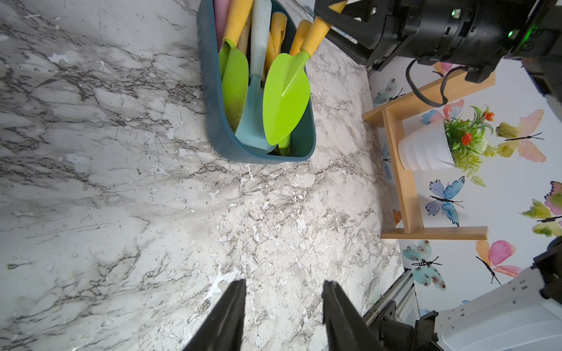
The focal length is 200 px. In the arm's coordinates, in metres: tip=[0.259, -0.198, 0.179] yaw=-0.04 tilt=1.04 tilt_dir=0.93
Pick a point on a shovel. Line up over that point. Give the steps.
Shovel: pixel (285, 96)
Going straight down, the gripper lands at: (174, 268)
Error right in the image: about 0.077 m
Error up in the image: about 0.196 m
Image right, in the arm's axes = (cos(yaw), sin(yaw)) = (cos(-0.04), sin(-0.04)) = (0.999, -0.040)
Image up, in the arm's axes = (-sin(yaw), cos(yaw)) = (0.040, 0.999)
Move = error right * image right + error up * image up = 0.077 * (0.999, -0.040) + 0.196 * (0.040, 0.999) = (0.085, 0.193) m
New position = tip + move = (0.259, -0.198) + (0.085, 0.193) = (0.344, -0.005) m
Distance to move = sqrt(0.085^2 + 0.193^2) = 0.211 m
Lined up before the move (within 0.02 m)? 0.211 >= 0.02, so no
